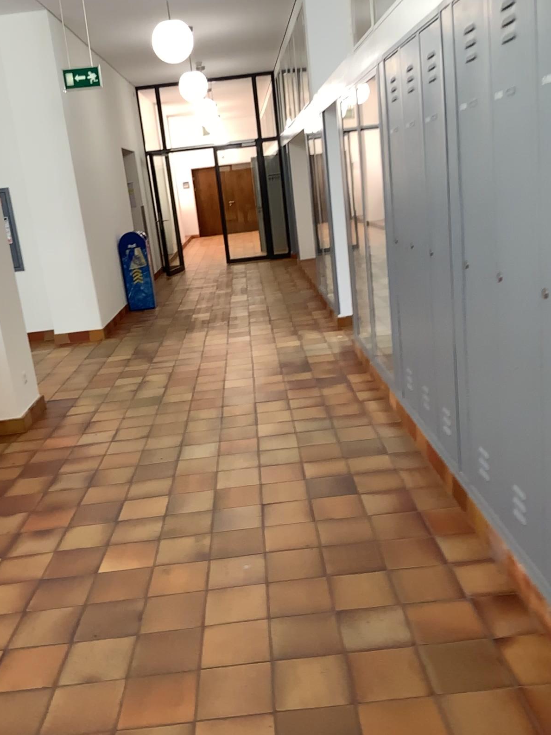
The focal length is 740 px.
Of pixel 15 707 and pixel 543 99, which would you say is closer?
pixel 543 99

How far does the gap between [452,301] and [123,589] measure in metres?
1.88

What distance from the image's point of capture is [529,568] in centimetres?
268

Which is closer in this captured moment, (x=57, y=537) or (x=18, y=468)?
(x=57, y=537)

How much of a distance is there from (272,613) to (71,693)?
2.52ft

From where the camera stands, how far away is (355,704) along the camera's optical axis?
2273 mm

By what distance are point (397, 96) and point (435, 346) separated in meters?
1.36

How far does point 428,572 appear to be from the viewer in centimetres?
298

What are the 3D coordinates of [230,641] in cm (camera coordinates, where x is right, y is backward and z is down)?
(-16, -265, 98)

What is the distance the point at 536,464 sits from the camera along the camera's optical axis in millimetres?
2492

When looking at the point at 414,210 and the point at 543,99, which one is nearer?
the point at 543,99

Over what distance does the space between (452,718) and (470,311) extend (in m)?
1.56

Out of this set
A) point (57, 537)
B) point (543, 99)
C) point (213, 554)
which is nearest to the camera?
point (543, 99)

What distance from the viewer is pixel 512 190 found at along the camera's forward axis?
8.06 ft

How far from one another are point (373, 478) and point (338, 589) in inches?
42.9

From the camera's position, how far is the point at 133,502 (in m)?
3.93

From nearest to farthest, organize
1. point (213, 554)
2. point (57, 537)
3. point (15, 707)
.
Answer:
point (15, 707) → point (213, 554) → point (57, 537)

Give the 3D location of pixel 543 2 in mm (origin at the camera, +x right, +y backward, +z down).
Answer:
(732, -2047, -997)

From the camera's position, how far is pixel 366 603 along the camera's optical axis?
2802 millimetres

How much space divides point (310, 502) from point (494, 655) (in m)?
1.41

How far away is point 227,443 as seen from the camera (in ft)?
15.2

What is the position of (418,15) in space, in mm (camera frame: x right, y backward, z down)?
(631, -3303, -1552)

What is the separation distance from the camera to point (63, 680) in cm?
253
